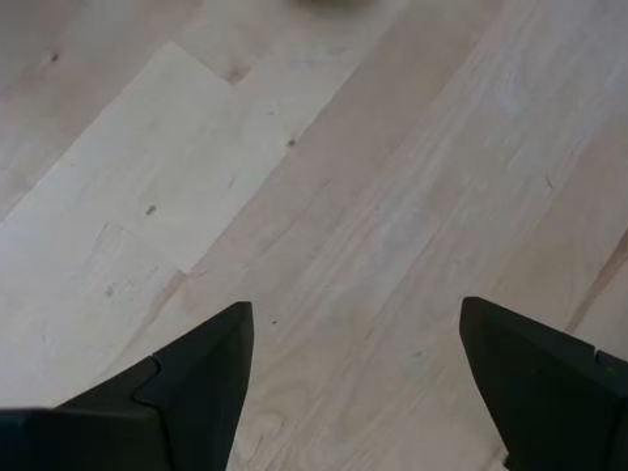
### I want to know how far the surface at (174, 21) is from the camera. Roughly is fine.
9 in

### depth from camera for the surface at (270, 436)
Roughly is fine.
9 in

### Estimate the distance from the camera to the surface at (35, 226). Roughly is fine.
9 in

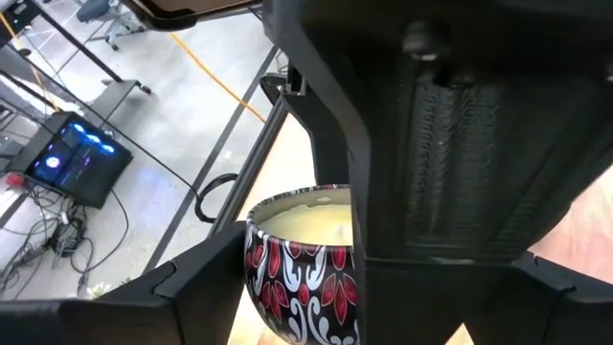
### I want to know how far the surface at (3, 102) is from the camera. Roughly is fine.
85 in

### depth from camera for the surface at (433, 176)
Roughly is fine.
2 in

### Estimate the distance from the camera to the surface at (227, 248). Roughly is fine.
3 in

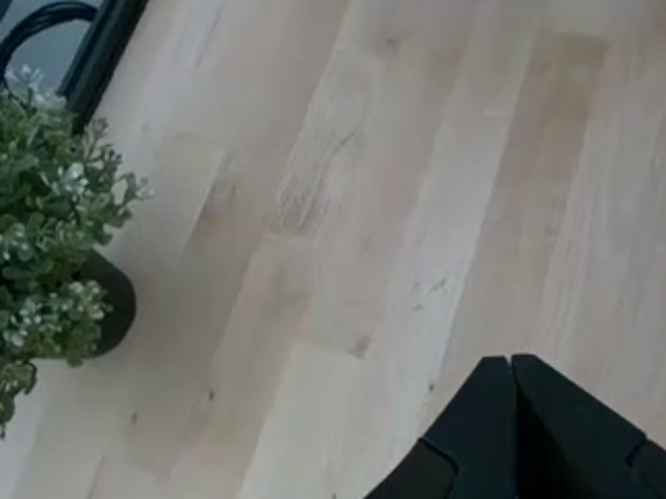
### I want to know how far the surface at (287, 431) is from the camera. Roughly is fine.
16 in

### depth from camera for the surface at (223, 306)
Roughly is fine.
18 in

### Estimate the distance from the camera to the surface at (277, 444). Roughly is fine.
16 in

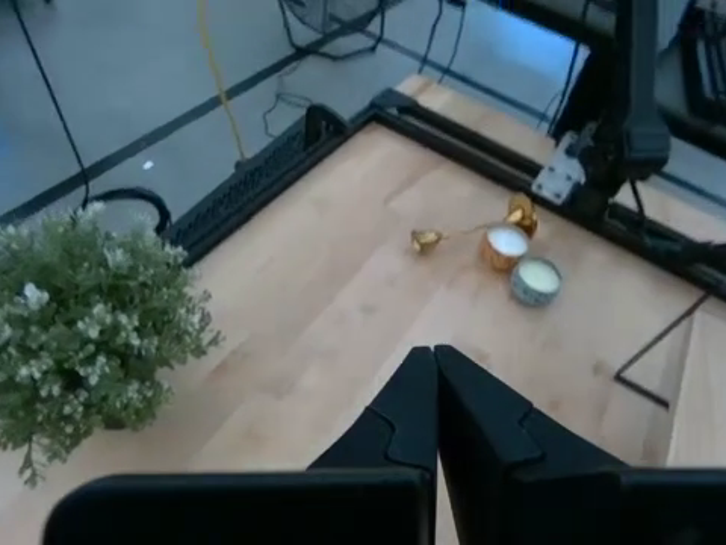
### I want to know how far the surface at (126, 64) is from the camera. Roughly is fine.
89 in

### depth from camera for the surface at (316, 424)
Roughly is fine.
19 in

### Estimate the distance from the camera to the surface at (607, 436). Roughly is fine.
20 in

